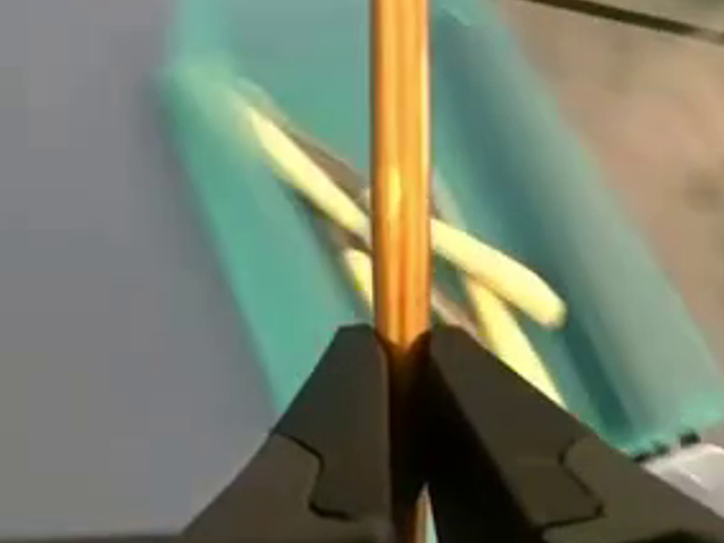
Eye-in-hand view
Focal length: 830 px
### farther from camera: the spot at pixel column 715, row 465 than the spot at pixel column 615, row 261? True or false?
false

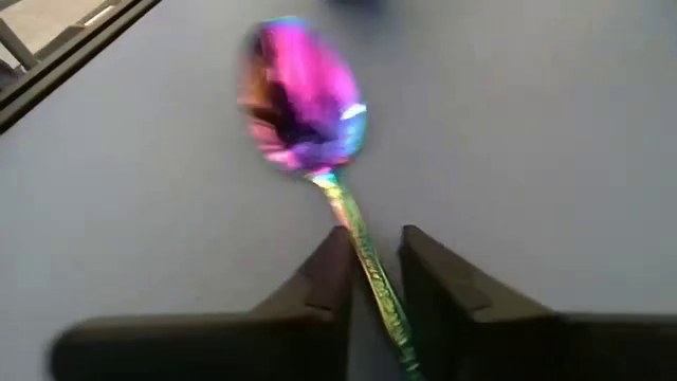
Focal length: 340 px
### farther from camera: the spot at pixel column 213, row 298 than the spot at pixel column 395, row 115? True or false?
false

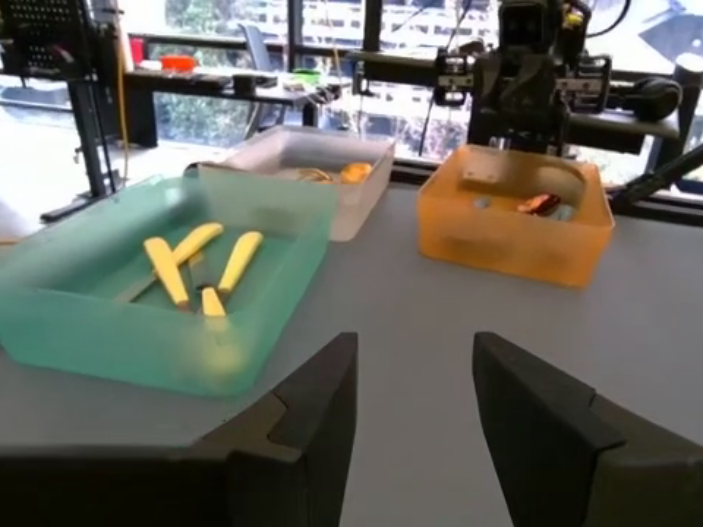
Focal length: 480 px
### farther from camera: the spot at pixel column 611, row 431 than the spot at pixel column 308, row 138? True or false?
false

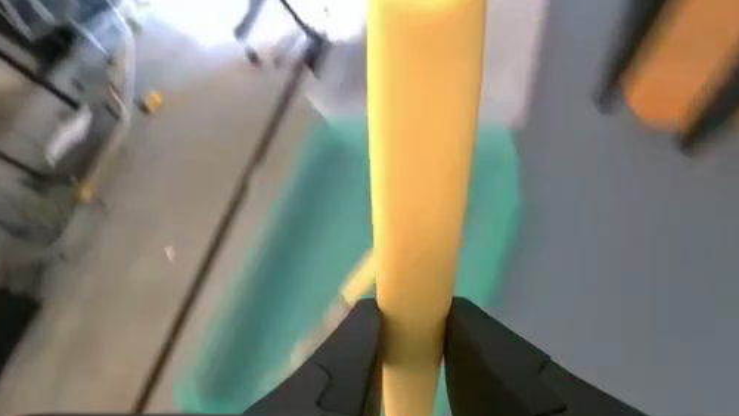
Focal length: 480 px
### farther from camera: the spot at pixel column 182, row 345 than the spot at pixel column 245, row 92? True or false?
false

